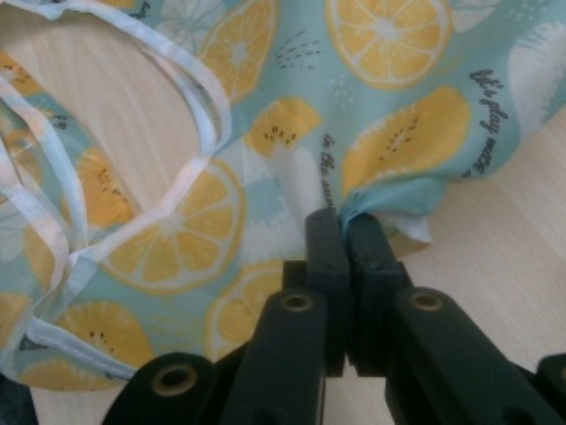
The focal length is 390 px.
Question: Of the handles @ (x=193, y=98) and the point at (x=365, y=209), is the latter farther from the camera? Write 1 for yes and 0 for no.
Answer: 0

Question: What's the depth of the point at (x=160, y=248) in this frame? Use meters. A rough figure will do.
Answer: 0.16 meters.

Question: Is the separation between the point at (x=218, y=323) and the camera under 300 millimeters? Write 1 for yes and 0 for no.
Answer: 1

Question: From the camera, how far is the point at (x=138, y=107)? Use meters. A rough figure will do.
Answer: 0.19 meters.

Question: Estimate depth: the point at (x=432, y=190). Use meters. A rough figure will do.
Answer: 0.10 meters.

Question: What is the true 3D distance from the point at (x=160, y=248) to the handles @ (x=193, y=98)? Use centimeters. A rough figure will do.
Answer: 7 centimeters.

